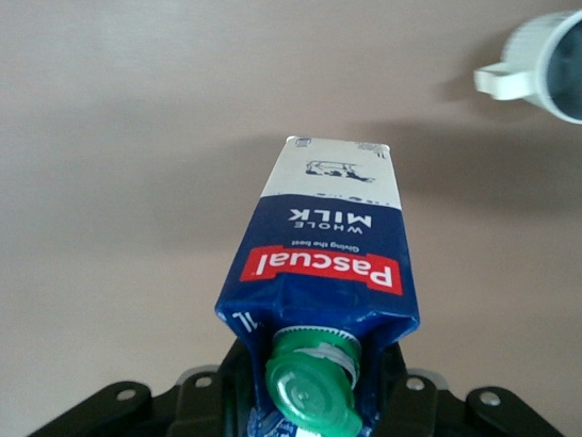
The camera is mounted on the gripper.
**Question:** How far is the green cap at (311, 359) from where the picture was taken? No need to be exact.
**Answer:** 0.13 meters or so.

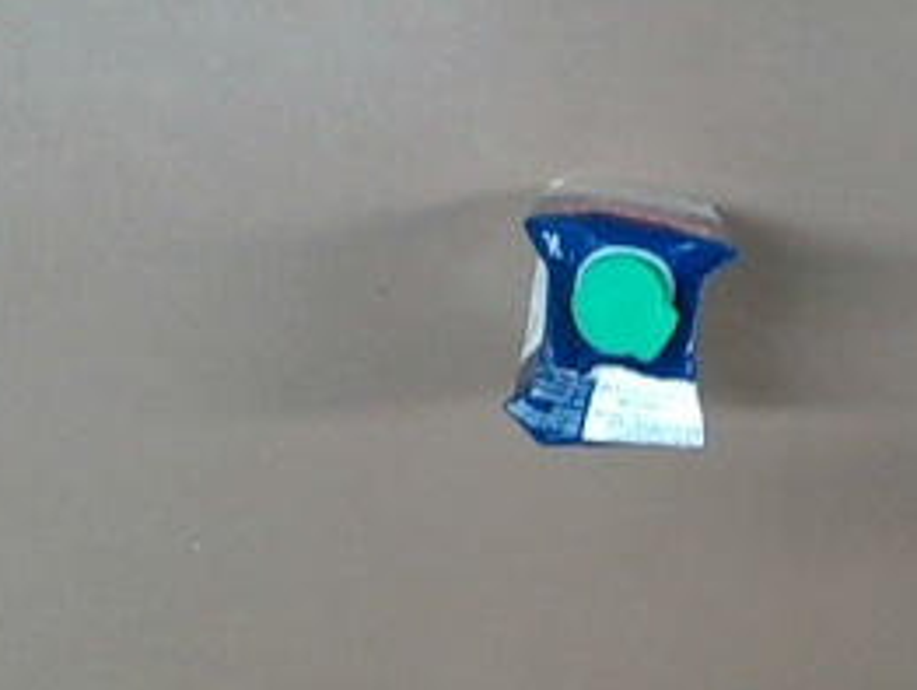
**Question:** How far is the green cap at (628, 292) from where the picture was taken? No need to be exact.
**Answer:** 0.43 meters or so.

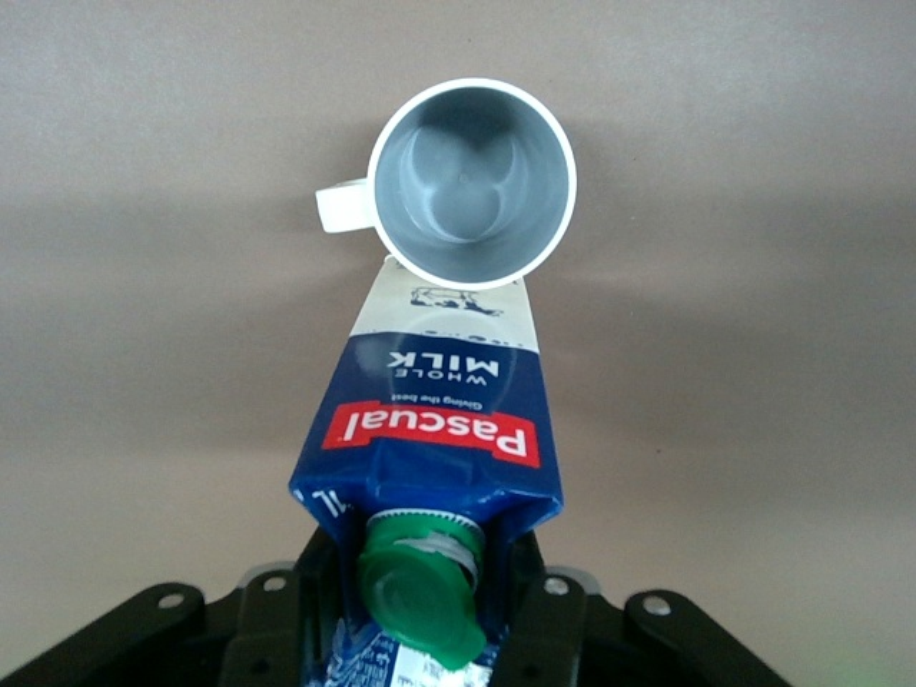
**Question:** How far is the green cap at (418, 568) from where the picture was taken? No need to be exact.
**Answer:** 0.13 meters or so.

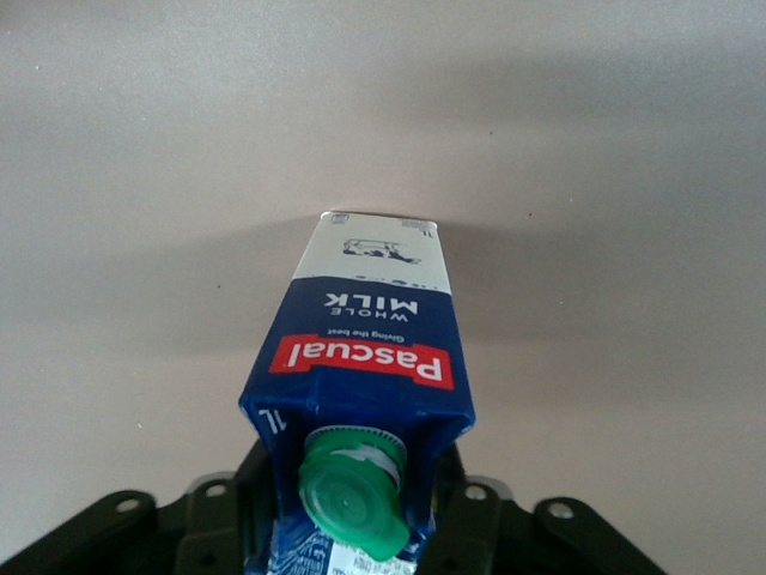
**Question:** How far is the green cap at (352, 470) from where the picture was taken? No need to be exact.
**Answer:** 0.13 meters or so.

